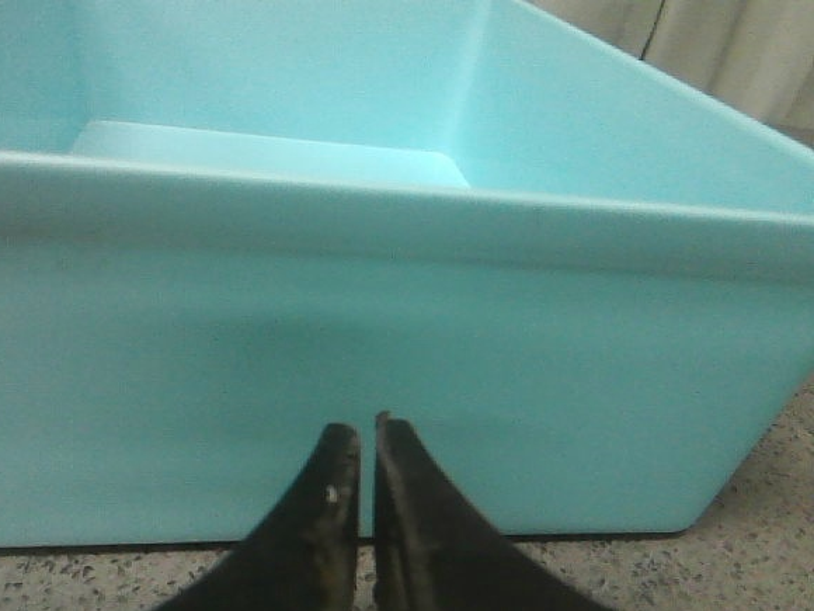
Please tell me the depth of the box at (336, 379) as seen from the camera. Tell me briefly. The depth of the box at (336, 379) is 5.9 inches.
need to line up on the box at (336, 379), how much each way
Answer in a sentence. To point right at the box at (336, 379), I need to shift 0.2 inches to the left and 0.2 inches up.
